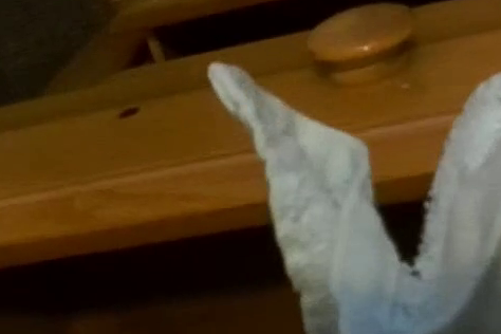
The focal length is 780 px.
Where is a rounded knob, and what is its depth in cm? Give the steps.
Location: (360, 38)
Edge pixels: (312, 55), (412, 33)
Apparent size = sqrt((412 - 312)^2 + (55 - 33)^2) = 102 px
Actual size: about 3.9 cm
Distance from the camera = focal length * actual size / apparent size = 780 * 3.9 / 102 = 29.8 cm
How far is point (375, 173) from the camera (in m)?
0.262
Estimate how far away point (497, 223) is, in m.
0.125
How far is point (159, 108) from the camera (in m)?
0.345
